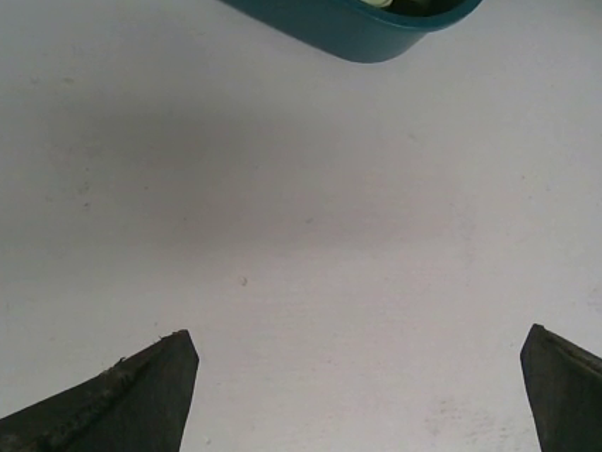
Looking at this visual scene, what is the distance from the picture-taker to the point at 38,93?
260 mm

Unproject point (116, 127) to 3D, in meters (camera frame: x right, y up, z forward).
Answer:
(-0.086, 0.046, 0.266)

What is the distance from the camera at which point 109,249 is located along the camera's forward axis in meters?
0.256

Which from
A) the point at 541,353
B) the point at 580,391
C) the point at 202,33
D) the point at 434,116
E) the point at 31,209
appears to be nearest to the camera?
the point at 580,391

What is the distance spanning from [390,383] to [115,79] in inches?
7.94

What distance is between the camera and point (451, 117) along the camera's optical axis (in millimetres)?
313

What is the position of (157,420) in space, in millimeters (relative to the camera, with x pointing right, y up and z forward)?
(-29, -39, 110)

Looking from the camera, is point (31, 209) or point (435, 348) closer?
point (31, 209)

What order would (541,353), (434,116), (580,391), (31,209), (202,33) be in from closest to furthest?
1. (580,391)
2. (541,353)
3. (31,209)
4. (202,33)
5. (434,116)

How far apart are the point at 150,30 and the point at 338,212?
0.128 metres

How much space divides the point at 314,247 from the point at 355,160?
0.052 m

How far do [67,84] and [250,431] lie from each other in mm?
184

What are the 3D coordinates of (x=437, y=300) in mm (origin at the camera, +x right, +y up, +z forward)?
(73, -40, 293)

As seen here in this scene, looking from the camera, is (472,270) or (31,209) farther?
(472,270)

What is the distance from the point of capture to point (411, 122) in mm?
306

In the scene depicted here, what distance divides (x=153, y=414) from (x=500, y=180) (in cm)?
26.1

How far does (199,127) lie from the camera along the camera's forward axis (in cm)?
27.6

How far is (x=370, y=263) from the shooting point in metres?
0.287

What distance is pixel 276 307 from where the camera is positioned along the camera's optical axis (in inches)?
10.68

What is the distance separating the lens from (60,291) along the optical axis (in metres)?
0.248

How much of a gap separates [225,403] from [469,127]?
200 mm

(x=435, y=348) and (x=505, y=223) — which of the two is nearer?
(x=435, y=348)

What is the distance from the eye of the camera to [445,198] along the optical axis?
30.4 cm
